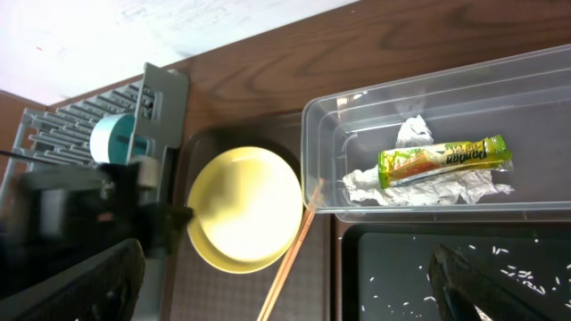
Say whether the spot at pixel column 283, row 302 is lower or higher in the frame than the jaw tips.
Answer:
Lower.
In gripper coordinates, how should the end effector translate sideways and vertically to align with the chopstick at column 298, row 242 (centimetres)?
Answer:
2.0 centimetres right, 20.4 centimetres down.
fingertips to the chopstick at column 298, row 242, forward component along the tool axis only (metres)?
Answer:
About 0.250 metres.
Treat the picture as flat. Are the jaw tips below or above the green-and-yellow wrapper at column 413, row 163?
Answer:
Below.
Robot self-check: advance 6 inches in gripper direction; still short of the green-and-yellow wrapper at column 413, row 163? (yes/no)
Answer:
Yes.
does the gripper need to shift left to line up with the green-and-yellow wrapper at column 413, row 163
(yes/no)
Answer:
No.
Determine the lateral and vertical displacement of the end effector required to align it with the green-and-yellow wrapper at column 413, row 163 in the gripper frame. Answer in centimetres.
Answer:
14.8 centimetres right, 7.0 centimetres down.
